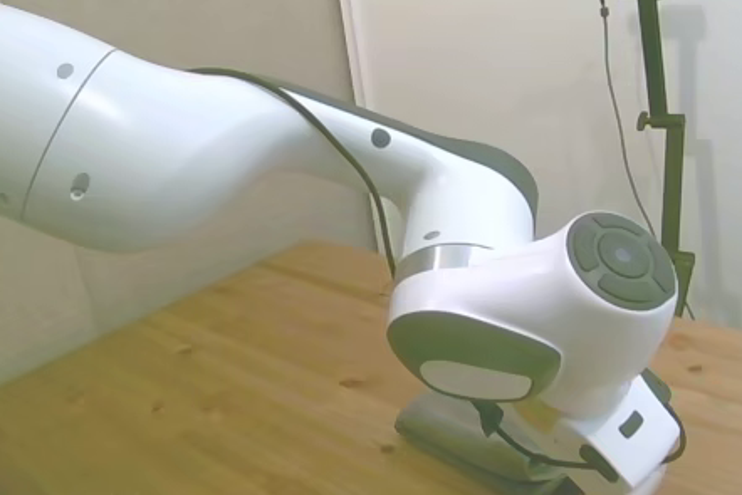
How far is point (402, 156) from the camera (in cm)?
45.9
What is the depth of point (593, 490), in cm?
52.0
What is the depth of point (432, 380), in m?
0.420
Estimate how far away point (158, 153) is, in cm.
33.2
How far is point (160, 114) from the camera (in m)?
0.339
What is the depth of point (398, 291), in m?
0.426
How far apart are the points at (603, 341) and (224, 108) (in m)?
0.257
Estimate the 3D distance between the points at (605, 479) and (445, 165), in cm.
27.0
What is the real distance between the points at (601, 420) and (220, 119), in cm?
32.8
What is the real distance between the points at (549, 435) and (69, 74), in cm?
43.9
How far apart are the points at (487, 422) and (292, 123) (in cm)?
38.3
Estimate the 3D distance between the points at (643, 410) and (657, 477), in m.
0.052
